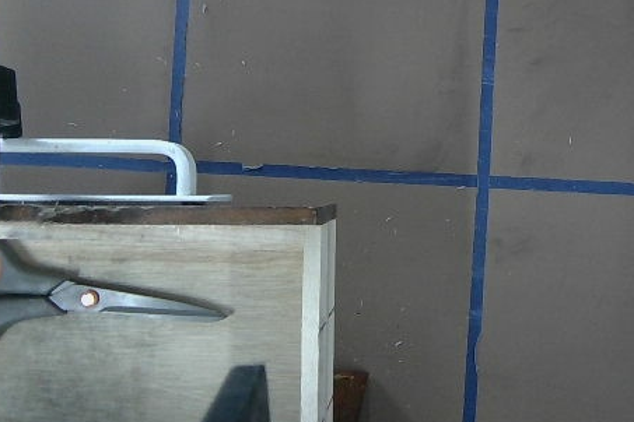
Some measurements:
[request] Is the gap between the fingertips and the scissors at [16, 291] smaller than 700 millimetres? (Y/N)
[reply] Y
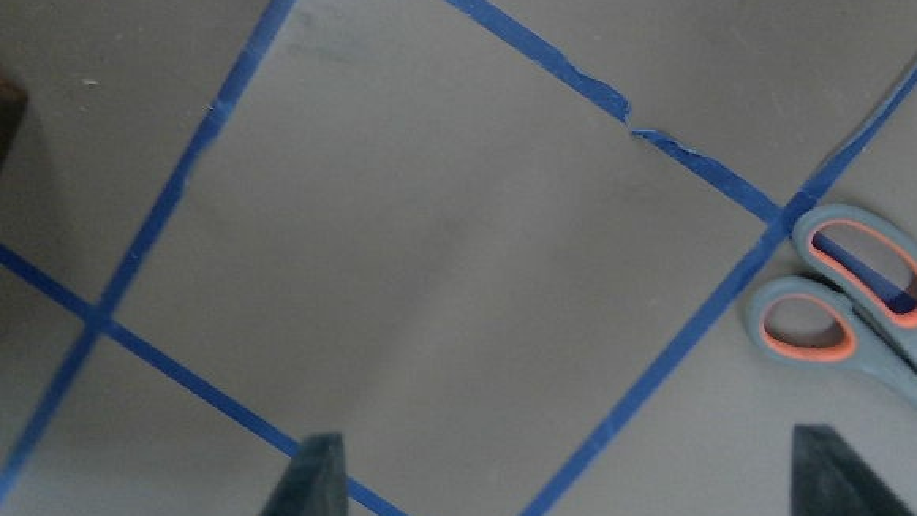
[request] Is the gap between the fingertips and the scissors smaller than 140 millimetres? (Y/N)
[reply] N
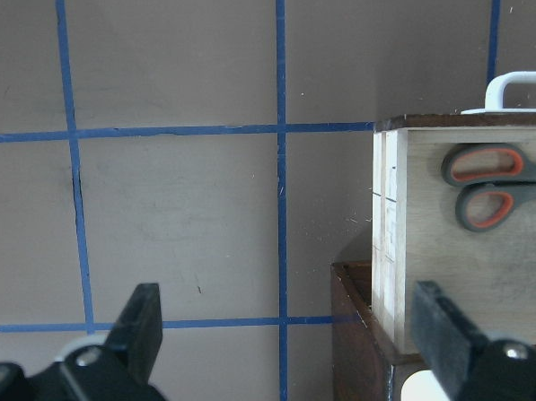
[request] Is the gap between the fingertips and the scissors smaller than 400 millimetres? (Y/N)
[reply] Y
